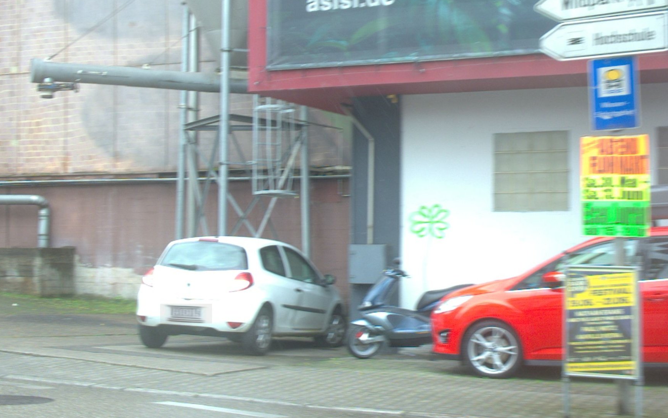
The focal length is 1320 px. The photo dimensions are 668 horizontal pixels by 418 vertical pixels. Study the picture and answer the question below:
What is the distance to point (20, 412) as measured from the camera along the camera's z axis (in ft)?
33.7

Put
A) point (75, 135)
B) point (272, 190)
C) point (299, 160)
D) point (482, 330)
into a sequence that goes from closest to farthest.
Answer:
point (482, 330) < point (272, 190) < point (299, 160) < point (75, 135)

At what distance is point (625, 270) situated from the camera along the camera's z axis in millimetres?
10853

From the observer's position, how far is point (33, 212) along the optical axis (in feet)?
93.6

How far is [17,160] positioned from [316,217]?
8.16 meters

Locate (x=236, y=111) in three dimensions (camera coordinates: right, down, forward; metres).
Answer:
(-1.97, -1.96, 26.74)

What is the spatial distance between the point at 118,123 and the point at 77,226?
7.70 feet

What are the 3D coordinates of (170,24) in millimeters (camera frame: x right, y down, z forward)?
(-3408, -3828, 27391)

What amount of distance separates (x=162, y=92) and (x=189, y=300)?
11613mm

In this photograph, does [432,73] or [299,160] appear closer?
[432,73]

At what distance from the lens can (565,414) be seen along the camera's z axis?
11.5m

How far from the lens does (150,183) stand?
89.3 ft

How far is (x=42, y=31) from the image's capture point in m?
28.8

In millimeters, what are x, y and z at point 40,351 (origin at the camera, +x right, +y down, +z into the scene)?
(-3454, 1669, 15475)

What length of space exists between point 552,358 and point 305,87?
482cm

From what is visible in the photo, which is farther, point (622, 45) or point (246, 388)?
point (246, 388)

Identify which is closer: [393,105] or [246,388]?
[246,388]

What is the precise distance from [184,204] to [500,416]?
53.5ft

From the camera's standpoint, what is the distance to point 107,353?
51.4 ft

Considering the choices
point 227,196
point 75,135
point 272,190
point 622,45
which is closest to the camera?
point 622,45

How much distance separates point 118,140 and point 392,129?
1213 cm

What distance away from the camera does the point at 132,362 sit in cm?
1457

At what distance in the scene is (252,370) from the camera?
573 inches
